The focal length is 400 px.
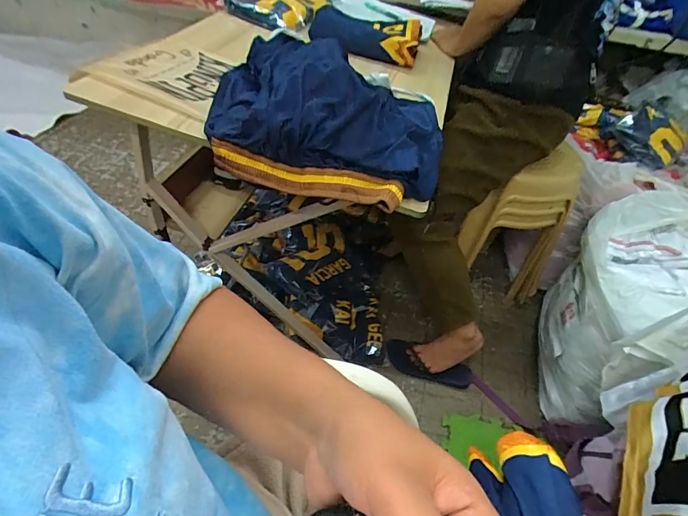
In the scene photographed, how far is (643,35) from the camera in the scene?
3.669 feet

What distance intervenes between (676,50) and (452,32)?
2.316ft

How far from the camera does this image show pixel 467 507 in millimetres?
178

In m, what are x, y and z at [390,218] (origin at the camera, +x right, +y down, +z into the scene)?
(0.156, -0.131, 1.320)

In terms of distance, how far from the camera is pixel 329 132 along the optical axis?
0.566 m

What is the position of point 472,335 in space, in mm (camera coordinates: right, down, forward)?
(339, 205, 1048)

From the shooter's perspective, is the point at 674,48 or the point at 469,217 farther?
the point at 674,48

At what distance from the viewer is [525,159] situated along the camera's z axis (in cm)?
90.2

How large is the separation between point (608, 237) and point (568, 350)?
30.3 cm

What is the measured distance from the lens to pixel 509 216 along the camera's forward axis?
99.5 centimetres

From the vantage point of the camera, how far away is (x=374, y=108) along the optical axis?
1.791 feet

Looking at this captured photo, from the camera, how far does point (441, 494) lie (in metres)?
0.181

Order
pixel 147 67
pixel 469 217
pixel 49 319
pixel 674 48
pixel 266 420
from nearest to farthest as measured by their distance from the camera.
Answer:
1. pixel 49 319
2. pixel 266 420
3. pixel 147 67
4. pixel 469 217
5. pixel 674 48

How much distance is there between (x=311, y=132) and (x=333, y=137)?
37mm

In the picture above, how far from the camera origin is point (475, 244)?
3.508ft

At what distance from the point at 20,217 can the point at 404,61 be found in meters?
0.940

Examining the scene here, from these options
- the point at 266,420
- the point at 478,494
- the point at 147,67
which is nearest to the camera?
the point at 478,494

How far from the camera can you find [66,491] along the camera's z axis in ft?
0.437

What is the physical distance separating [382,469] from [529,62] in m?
0.854

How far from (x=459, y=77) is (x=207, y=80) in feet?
2.033

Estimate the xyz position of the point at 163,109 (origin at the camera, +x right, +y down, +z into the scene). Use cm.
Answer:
(-29.0, -23.9, 63.7)

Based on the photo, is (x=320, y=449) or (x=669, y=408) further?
(x=669, y=408)

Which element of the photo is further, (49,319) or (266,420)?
(266,420)
